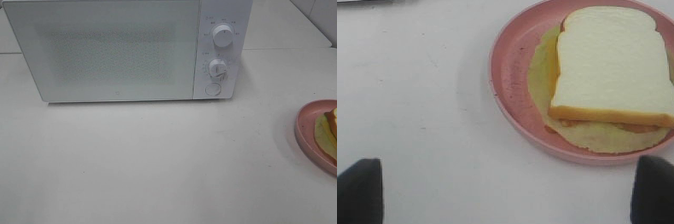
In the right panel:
Tell me the sideways offset of the sandwich at (613, 65) relative to the end effector. (in inches) Just the number. Use signs: + is right. 4.0
Compute the distance along the gripper's forward axis from the finger tips to the pink plate at (508, 72). (in inches) Just the number. 12.3
How far ahead of your fingertips is the sandwich at (613, 65), counting only the way the gripper faces in inches? Just the number. 10.4
